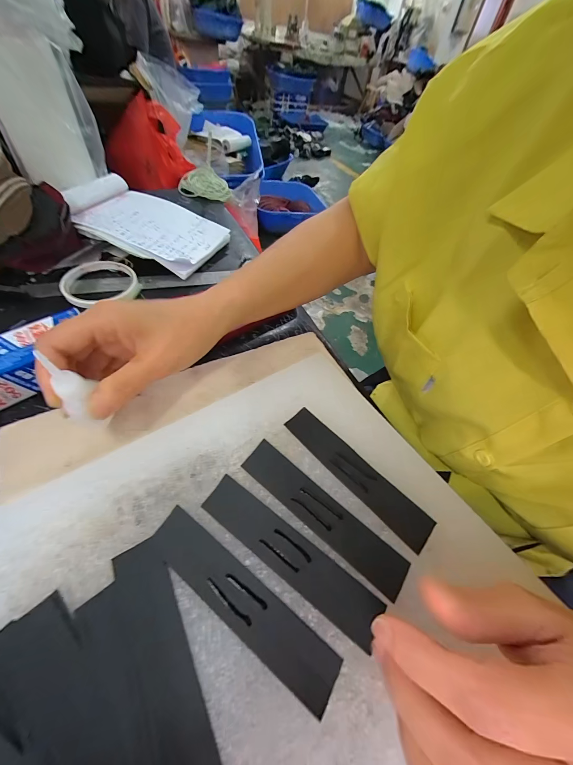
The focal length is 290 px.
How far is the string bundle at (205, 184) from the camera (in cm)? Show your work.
Opposite edges: (178, 186), (231, 195)
Physical size ~ 10.8 cm
Size in pixels = sqrt((231 - 178)**2 + (195 - 186)**2) = 54 px
Distance = focal length * physical size / size in pixels = 290 * 10.8 / 54 = 58.0 cm
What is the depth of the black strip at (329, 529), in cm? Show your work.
Opposite edges: (254, 451), (403, 584)
Physical size ~ 13.5 cm
Size in pixels = sqrt((403 - 254)**2 + (584 - 451)**2) = 200 px
Distance = focal length * physical size / size in pixels = 290 * 13.5 / 200 = 19.6 cm
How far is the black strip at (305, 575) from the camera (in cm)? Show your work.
Opposite edges: (214, 489), (370, 626)
Physical size ~ 12.9 cm
Size in pixels = sqrt((370 - 214)**2 + (626 - 489)**2) = 208 px
Distance = focal length * physical size / size in pixels = 290 * 12.9 / 208 = 18.0 cm
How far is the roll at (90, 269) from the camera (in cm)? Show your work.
Opposite edges: (60, 292), (137, 276)
Physical size ~ 10.2 cm
Size in pixels = sqrt((137 - 60)**2 + (292 - 276)**2) = 79 px
Distance = focal length * physical size / size in pixels = 290 * 10.2 / 79 = 37.4 cm
